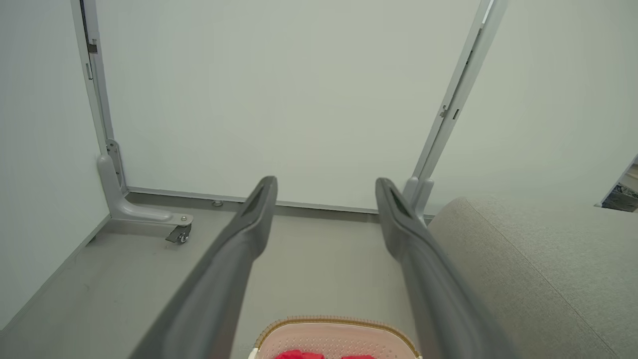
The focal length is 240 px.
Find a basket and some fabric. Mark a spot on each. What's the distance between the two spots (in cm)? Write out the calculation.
Basket: pixel (337, 337), depth ≈ 47.1 cm
Fabric: pixel (544, 257), depth ≈ 42.7 cm
Offset in the image plane ≈ 40.9 cm
Depth offset = 47.1 - 42.7 = 4.4 cm
Distance = sqrt(offset in the image plane^2 + depth offset^2) = sqrt(40.9^2 + 4.4^2) = 41.1 cm
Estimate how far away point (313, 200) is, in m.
0.881
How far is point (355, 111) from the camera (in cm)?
74.6
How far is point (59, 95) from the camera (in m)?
0.448
